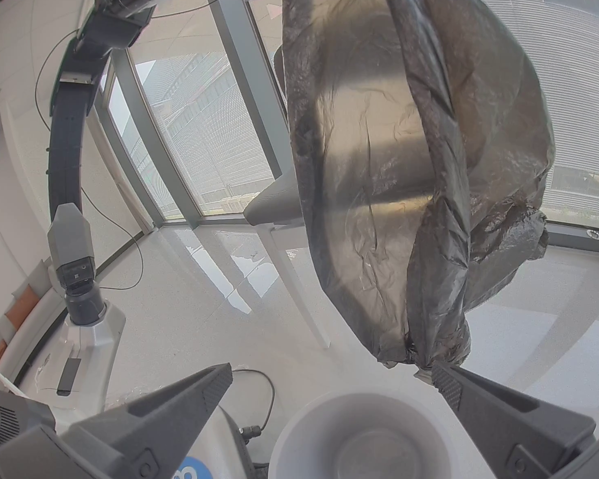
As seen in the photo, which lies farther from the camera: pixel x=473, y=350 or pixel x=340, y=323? pixel x=340, y=323
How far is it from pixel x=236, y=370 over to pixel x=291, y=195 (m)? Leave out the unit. 0.573
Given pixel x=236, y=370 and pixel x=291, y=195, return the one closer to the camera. pixel x=291, y=195
